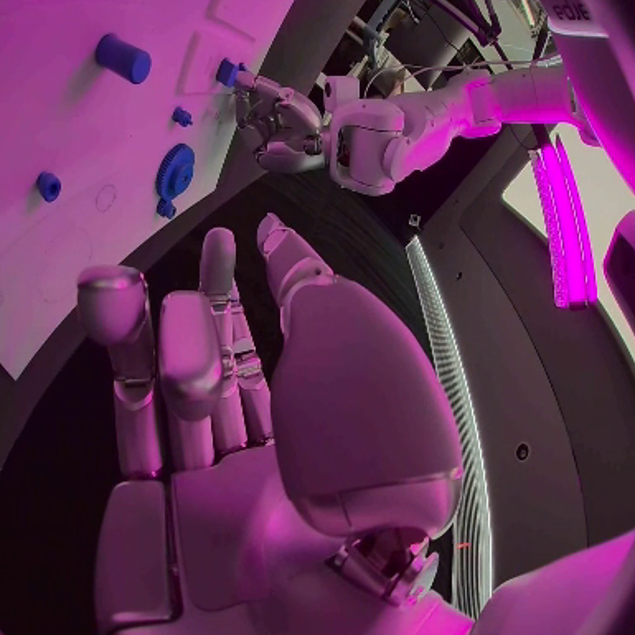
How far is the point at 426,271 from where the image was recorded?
2.535 metres

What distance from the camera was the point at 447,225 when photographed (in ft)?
8.034

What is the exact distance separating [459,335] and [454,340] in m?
0.058

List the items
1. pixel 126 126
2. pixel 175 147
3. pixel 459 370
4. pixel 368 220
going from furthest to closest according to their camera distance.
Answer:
1. pixel 368 220
2. pixel 459 370
3. pixel 175 147
4. pixel 126 126

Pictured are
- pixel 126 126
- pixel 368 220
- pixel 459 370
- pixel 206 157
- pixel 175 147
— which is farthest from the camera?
pixel 368 220

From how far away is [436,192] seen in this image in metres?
2.606

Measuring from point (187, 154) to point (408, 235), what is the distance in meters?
3.215

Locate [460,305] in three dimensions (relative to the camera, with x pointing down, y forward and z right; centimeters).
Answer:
(-8.4, 192.3, 138.9)

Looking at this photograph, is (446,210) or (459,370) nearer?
(459,370)

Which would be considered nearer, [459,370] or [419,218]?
[459,370]

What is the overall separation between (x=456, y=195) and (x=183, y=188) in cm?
321.9

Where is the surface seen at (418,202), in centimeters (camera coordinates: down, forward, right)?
(-122.7, 271.6, 138.9)

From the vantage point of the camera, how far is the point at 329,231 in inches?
64.53

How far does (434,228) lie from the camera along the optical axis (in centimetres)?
266.0

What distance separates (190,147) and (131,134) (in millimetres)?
112

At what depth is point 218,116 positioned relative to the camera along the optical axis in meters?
0.235

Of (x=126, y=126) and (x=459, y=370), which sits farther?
(x=459, y=370)

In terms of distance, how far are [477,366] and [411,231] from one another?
74.11 inches

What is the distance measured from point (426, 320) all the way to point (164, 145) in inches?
98.31

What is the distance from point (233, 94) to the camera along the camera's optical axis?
23.2cm

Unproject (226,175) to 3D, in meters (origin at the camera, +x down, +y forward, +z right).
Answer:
(-0.251, 0.418, -0.192)

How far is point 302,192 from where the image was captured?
165.6 centimetres

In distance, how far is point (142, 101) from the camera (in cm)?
11.1
